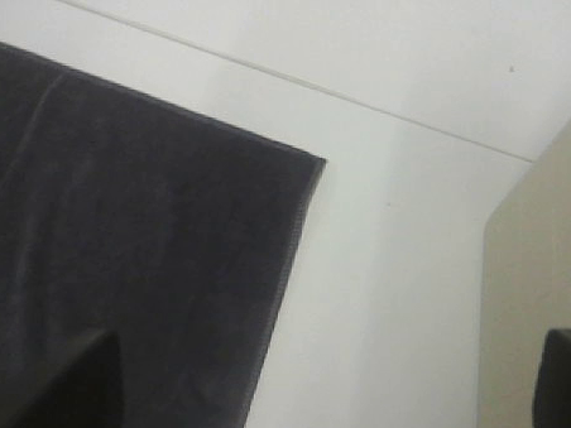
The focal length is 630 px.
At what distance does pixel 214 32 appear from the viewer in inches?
20.65

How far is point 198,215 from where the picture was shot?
1.469 ft

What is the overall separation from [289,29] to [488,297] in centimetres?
27.5

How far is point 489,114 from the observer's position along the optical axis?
20.94 inches

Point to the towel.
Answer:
[78, 284]

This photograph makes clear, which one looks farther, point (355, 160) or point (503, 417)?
point (355, 160)

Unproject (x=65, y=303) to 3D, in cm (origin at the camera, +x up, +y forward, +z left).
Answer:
(-5.6, 41.0, 13.7)

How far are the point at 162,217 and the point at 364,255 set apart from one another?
0.477ft

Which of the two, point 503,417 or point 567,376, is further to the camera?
point 503,417

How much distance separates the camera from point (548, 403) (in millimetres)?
112

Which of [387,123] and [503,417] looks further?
[387,123]

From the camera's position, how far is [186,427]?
0.389 metres

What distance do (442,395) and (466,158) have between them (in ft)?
0.633

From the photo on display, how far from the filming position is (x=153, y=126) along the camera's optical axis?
0.471m

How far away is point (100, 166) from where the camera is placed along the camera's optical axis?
1.486 ft

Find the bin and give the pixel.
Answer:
[570, 309]

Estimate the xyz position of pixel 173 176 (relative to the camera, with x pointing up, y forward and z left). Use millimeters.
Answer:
(27, 458, 79)

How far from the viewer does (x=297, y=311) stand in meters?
0.431
